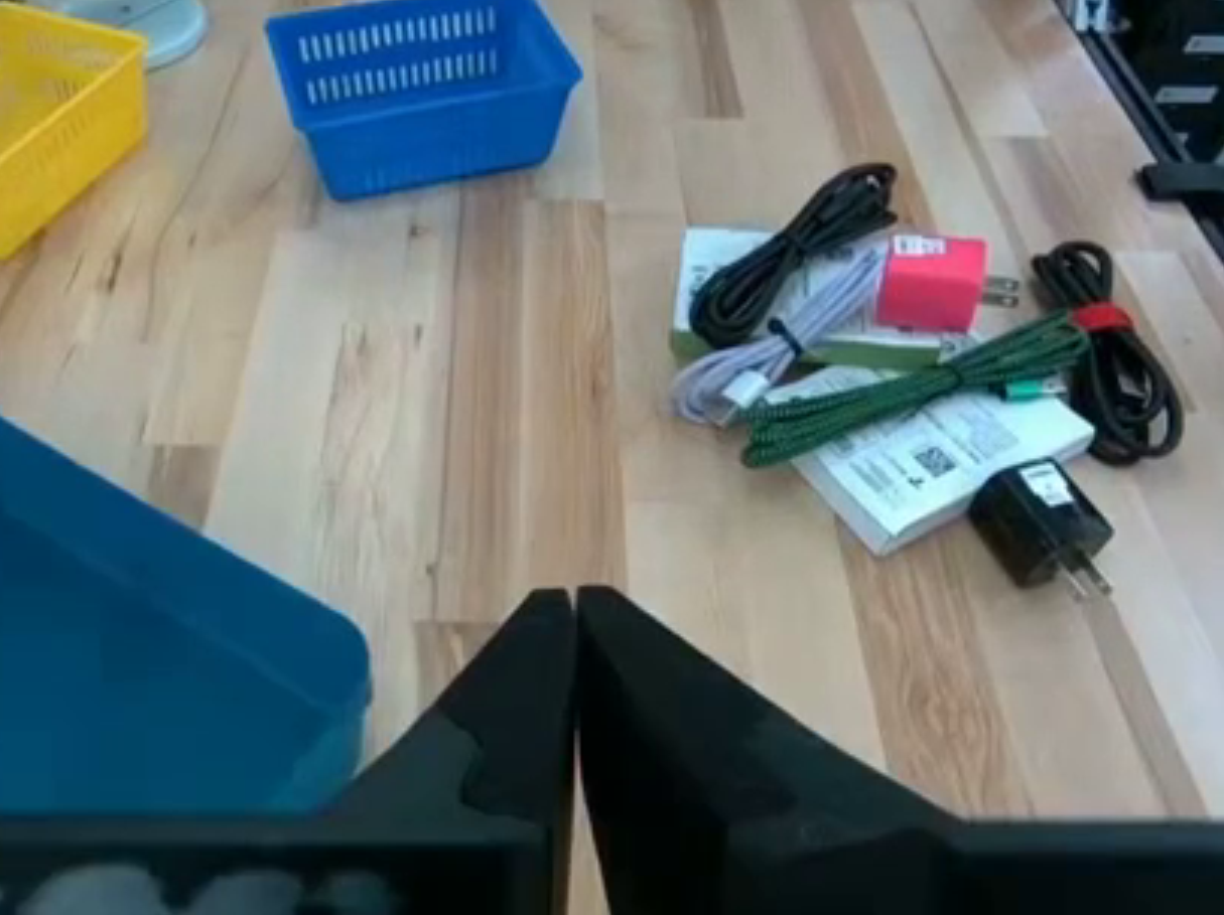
From where the picture was taken, the red strap is about 17 inches away.
Measured point to point, the red strap @ (1101, 315) and the black adapter @ (1041, 523) are 5 inches apart.
